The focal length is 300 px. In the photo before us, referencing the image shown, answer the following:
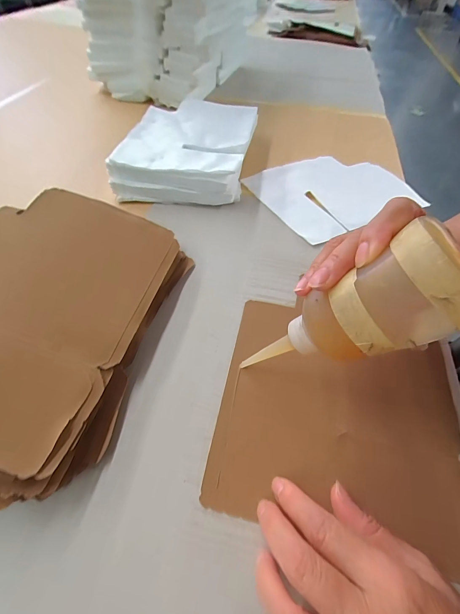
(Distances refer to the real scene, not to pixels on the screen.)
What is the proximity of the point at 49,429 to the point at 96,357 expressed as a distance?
0.200 feet

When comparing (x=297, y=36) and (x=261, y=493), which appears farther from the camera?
(x=297, y=36)

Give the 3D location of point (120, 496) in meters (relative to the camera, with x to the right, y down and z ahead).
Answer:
(-0.079, 0.136, 0.216)

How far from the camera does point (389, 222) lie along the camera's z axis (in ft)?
0.589

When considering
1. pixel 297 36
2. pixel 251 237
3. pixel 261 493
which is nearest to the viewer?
pixel 261 493

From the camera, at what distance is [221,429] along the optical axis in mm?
243

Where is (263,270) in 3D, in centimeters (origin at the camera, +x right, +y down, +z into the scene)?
(3.9, -4.4, 35.6)

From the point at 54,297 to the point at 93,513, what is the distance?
17.1 cm

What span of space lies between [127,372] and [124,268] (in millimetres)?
107

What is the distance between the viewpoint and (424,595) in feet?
0.491

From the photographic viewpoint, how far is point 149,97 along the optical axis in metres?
0.614

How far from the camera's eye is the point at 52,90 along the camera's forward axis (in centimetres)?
63.7

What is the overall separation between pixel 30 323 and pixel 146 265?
121 mm

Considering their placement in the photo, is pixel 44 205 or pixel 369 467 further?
pixel 44 205

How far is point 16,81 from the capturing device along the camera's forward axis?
0.638m

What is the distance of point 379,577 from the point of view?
0.153 m

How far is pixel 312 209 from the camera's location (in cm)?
42.6

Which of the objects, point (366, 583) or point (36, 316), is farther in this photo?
point (36, 316)

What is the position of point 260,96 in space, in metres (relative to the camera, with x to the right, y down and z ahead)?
(0.080, -0.541, 0.771)

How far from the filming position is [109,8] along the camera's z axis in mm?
522

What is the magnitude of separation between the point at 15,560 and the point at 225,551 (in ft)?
0.438

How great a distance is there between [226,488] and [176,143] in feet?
1.434

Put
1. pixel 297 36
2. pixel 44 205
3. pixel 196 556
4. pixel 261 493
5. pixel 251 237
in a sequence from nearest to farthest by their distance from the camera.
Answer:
pixel 196 556 < pixel 261 493 < pixel 44 205 < pixel 251 237 < pixel 297 36
